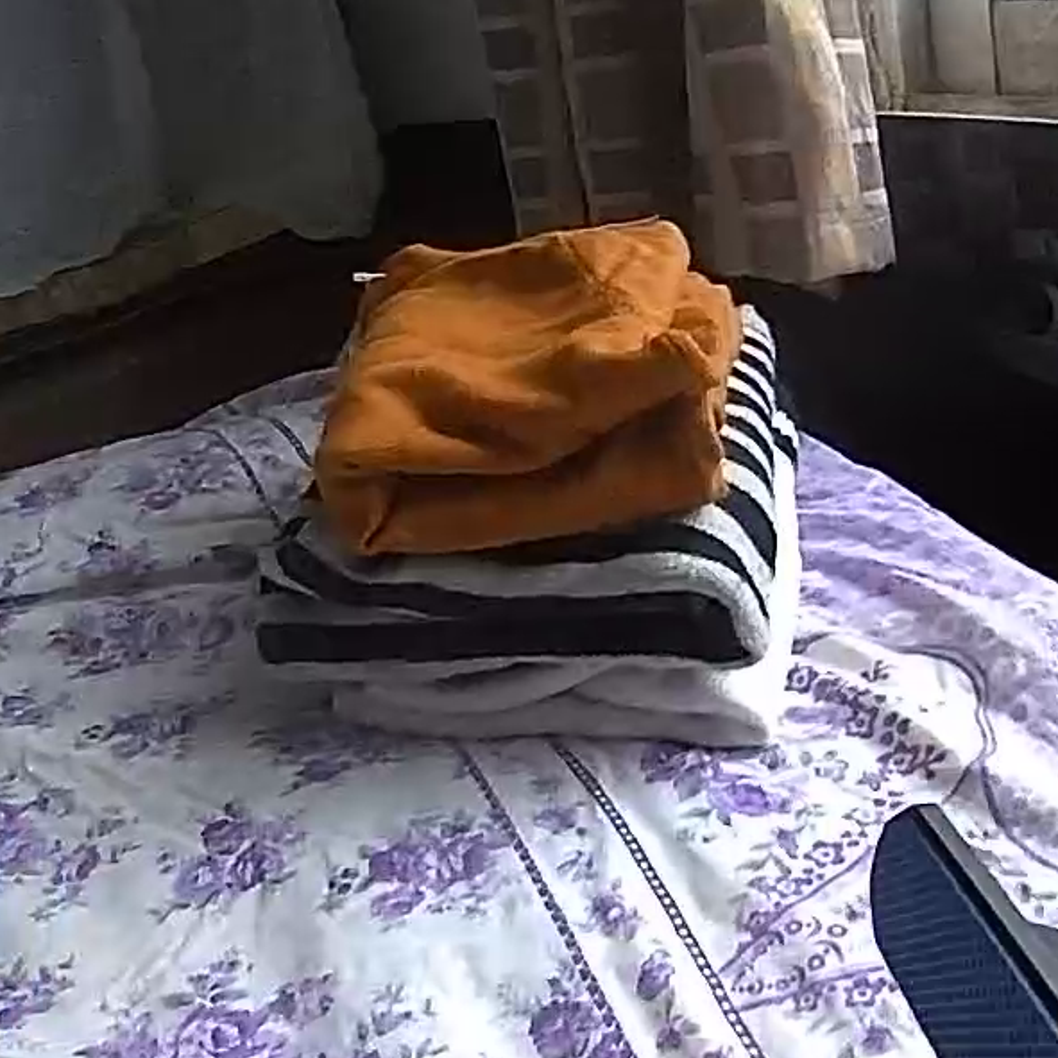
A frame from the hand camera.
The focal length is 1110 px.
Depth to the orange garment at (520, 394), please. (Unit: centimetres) ~37.7 centimetres
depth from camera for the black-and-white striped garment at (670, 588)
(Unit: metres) ~0.362 metres
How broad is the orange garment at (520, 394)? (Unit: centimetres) ~14.3 centimetres
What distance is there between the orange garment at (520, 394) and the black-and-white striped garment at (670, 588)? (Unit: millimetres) ~83 millimetres
